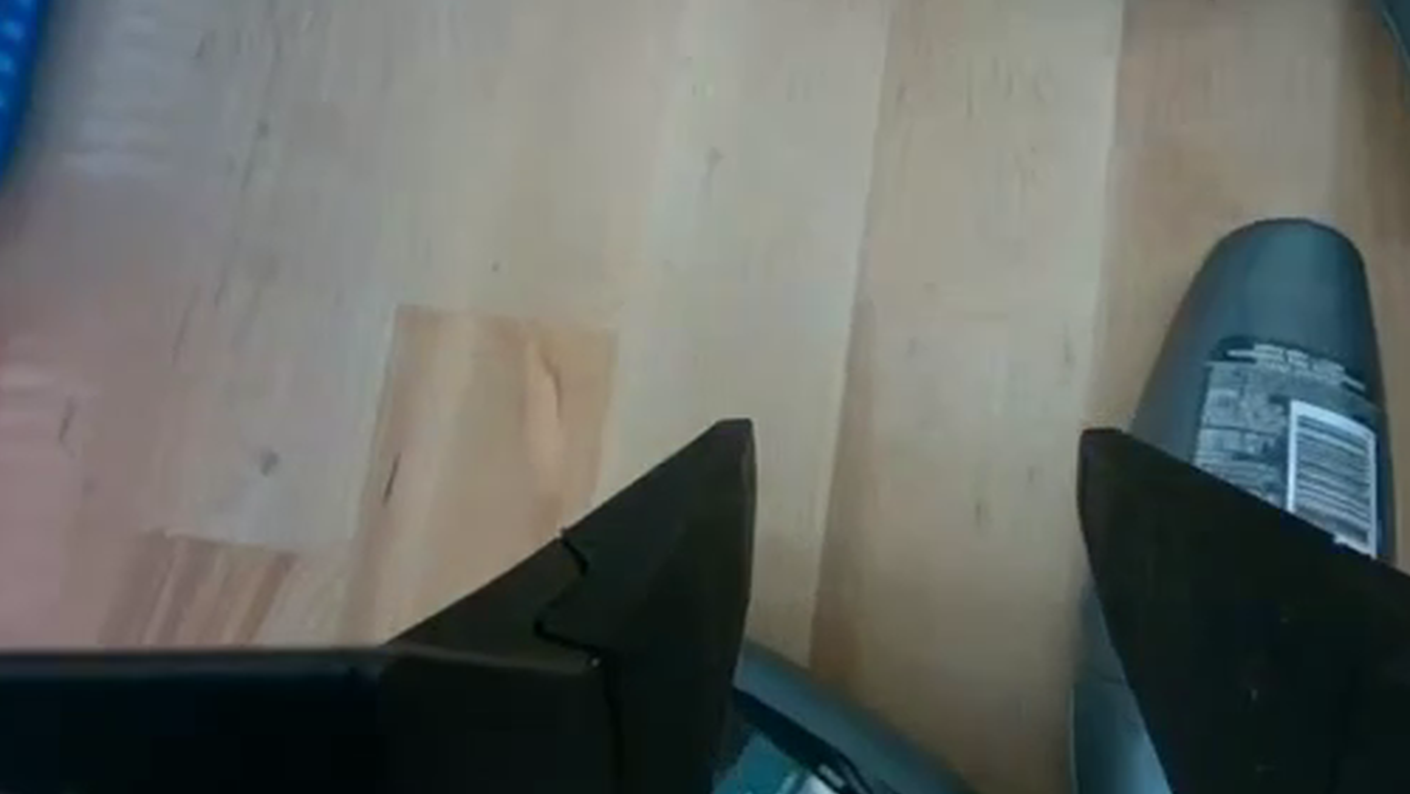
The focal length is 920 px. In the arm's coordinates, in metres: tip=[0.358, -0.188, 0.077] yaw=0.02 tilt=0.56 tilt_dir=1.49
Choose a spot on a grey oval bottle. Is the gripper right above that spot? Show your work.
Grey oval bottle: pixel (1275, 397)
Spot straight below the gripper: (870, 477)
Error right in the picture ≈ 0.062 m
Error up in the picture ≈ 0.012 m
Picture right, in the arm's axes = (cos(yaw), sin(yaw)) = (cos(0.02), sin(0.02)) = (1.000, 0.020)
Picture up, in the arm's axes = (-sin(yaw), cos(yaw)) = (-0.020, 1.000)
Move = error right × picture right + error up × picture up = 0.062 × (1.000, 0.020) + 0.012 × (-0.020, 1.000) = (0.062, 0.013) m
New position = tip + move = (0.358, -0.188) + (0.062, 0.013) = (0.420, -0.175) m
Length of the move = √(0.062² + 0.013²) = 0.063 m
Lined up (within 0.02 m)? 0.063 ≥ 0.02, so no
